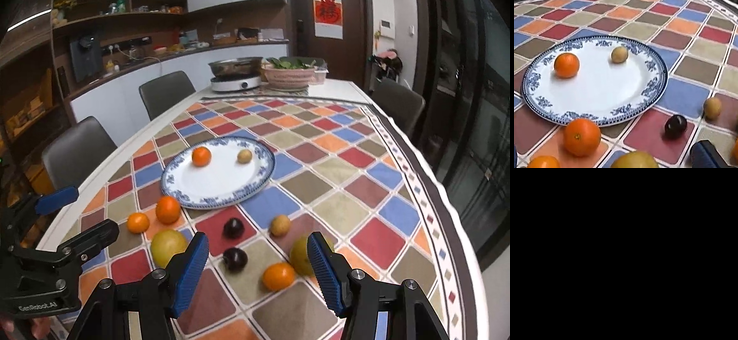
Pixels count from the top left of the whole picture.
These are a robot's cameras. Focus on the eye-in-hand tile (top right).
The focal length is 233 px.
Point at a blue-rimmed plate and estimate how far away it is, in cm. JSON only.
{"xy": [656, 64], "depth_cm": 35.6}
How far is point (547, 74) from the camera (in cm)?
36.2
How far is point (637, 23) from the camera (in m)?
0.503
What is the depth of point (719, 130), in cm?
25.8
